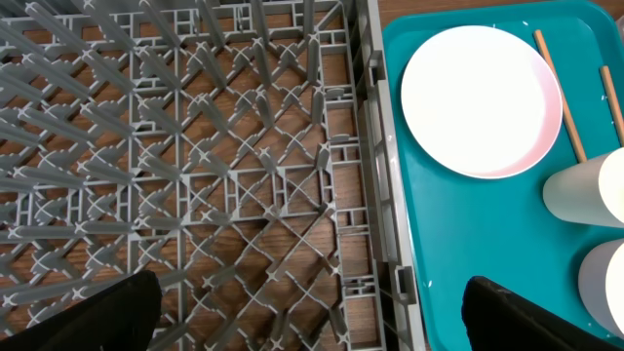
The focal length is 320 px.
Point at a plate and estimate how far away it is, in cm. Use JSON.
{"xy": [484, 97], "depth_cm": 37.9}
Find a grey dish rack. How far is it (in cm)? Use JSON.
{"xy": [195, 175], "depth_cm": 34.5}
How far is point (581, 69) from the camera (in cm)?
39.3
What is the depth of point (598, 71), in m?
0.393
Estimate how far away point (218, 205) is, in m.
0.343
